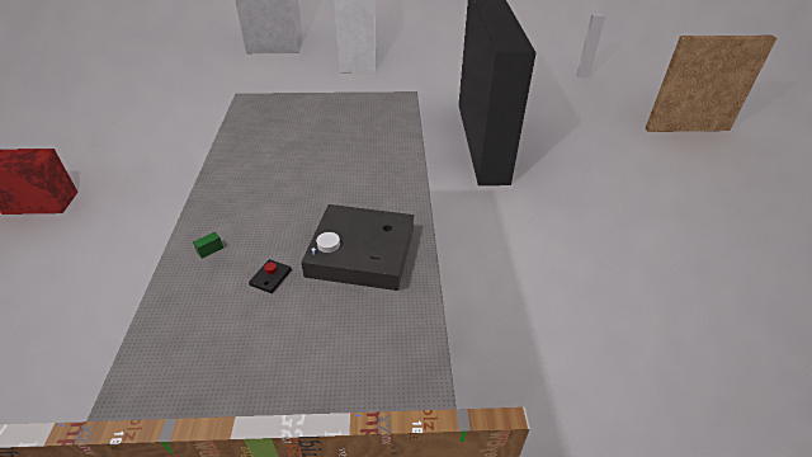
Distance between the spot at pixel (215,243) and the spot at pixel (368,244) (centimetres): 33.7 centimetres
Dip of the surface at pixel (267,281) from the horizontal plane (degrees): 4 degrees
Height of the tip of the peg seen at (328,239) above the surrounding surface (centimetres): 1.5 centimetres
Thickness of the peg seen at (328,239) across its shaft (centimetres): 4.7 centimetres
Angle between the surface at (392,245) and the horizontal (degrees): 0 degrees
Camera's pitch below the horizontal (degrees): 42 degrees
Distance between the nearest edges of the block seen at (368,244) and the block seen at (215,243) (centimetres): 20.3 centimetres
